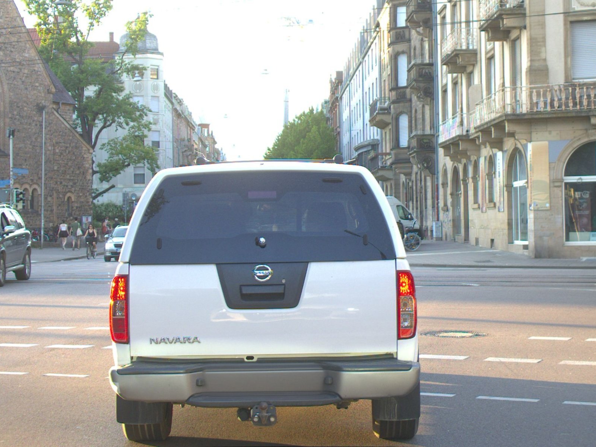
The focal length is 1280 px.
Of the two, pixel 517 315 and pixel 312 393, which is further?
pixel 517 315

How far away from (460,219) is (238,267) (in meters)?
55.2

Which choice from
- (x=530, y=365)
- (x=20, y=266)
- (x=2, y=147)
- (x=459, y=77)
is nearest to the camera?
(x=530, y=365)

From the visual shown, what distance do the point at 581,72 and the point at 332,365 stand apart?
3579cm

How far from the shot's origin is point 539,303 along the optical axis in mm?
18586

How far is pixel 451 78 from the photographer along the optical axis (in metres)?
64.1

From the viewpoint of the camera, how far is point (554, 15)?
41430mm

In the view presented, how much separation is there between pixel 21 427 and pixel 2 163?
64.1 metres

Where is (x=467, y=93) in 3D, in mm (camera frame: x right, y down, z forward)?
(7927, -6018, 59546)

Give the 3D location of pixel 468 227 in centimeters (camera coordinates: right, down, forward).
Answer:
(804, 16, 6011)

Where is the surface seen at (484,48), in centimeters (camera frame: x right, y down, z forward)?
(768, -719, 5266)

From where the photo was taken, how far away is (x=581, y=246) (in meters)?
41.1

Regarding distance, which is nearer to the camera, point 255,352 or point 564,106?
point 255,352

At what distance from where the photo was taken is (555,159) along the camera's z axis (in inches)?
1631

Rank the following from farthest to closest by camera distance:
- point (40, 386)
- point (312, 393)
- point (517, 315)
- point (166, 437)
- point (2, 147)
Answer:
1. point (2, 147)
2. point (517, 315)
3. point (40, 386)
4. point (166, 437)
5. point (312, 393)

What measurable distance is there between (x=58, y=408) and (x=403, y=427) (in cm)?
316

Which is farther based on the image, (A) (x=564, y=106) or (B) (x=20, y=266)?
(A) (x=564, y=106)

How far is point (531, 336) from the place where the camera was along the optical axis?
14.2 m

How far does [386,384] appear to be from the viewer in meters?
6.83

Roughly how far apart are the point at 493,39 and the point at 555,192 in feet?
38.6

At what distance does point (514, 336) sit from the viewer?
14240 millimetres

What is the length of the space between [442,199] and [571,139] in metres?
27.0

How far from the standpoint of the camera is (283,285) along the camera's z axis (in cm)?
686
